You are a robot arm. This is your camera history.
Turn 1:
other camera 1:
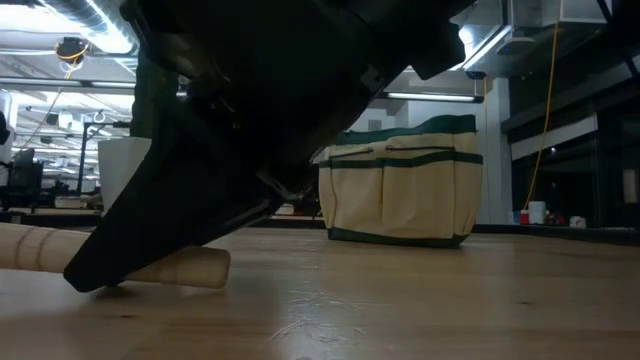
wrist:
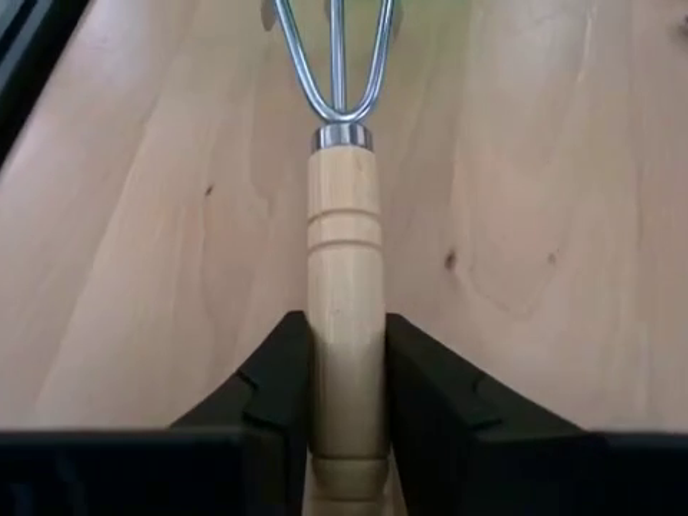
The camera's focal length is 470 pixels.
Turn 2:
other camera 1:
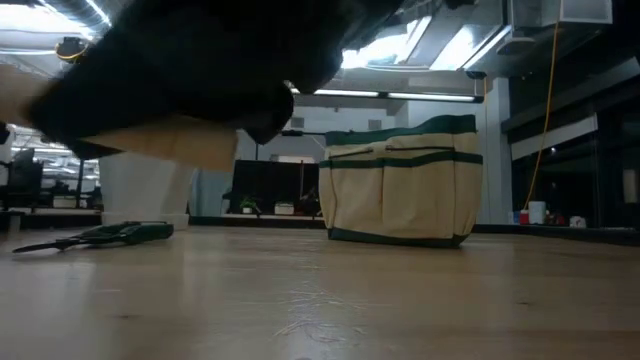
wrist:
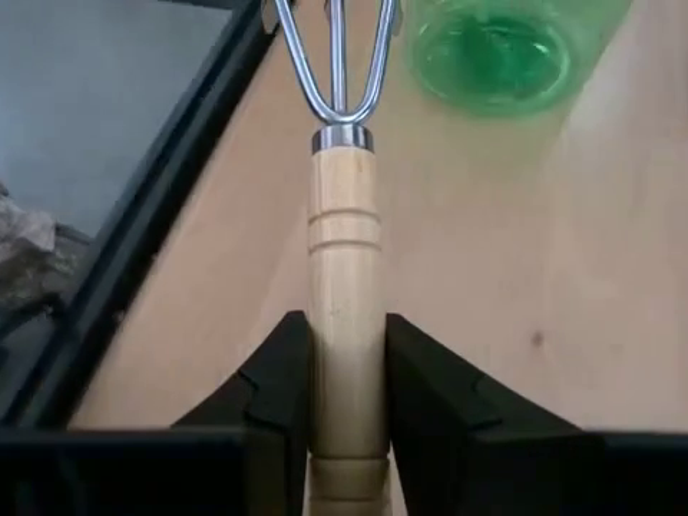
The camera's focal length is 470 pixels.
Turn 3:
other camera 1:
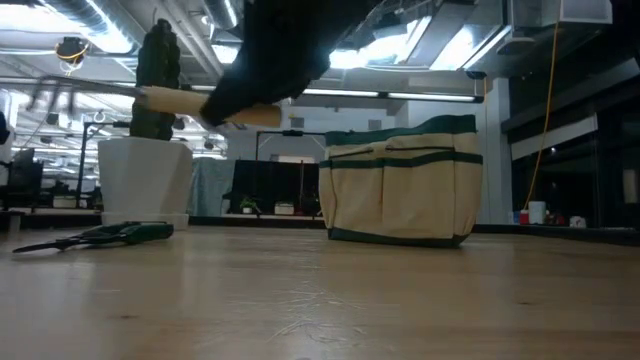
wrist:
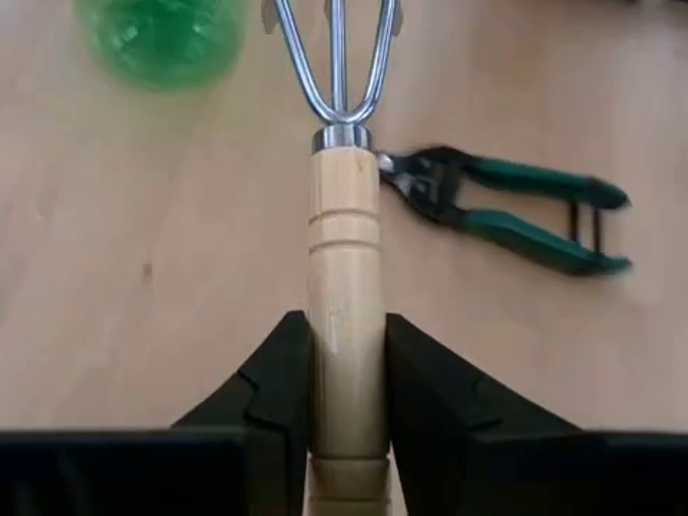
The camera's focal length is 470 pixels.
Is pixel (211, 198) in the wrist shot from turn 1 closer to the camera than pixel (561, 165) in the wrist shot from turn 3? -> Yes
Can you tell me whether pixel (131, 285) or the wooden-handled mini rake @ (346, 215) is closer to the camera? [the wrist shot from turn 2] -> The wooden-handled mini rake @ (346, 215)
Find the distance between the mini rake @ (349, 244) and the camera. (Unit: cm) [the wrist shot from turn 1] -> 9.6 cm
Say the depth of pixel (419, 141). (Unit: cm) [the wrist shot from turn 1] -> 13.3 cm
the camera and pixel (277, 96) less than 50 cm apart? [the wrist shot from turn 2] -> Yes
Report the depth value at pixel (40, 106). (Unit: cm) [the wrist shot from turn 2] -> 131.0 cm
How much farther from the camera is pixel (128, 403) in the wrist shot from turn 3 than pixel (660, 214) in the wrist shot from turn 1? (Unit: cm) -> 6.0 cm
